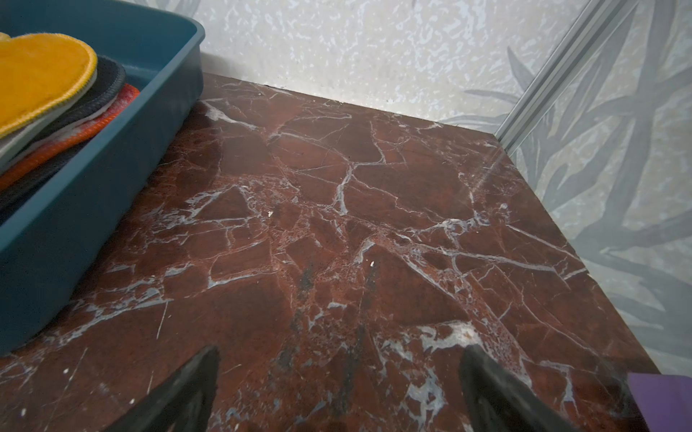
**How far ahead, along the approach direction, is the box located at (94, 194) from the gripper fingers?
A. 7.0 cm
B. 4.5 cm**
A

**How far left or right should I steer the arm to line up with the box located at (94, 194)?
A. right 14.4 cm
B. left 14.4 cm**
B

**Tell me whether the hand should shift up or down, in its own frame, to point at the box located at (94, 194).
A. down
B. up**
B

